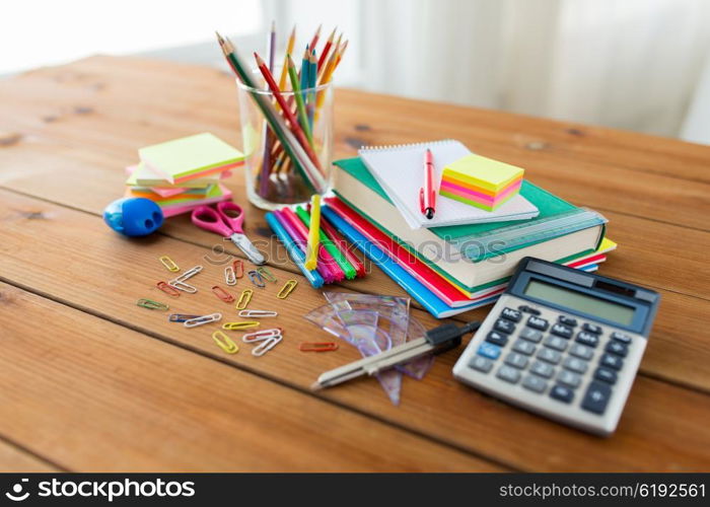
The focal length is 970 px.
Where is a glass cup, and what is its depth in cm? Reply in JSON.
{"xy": [288, 148], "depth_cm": 82.7}
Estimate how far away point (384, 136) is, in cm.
102.0
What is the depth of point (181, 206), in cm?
85.8
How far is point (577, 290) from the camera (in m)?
0.698
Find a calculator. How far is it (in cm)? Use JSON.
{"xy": [561, 345], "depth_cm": 65.7}
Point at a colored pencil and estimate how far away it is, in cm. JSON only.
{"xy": [274, 121], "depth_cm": 81.0}
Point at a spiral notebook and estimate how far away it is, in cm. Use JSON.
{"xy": [411, 179], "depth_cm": 78.3}
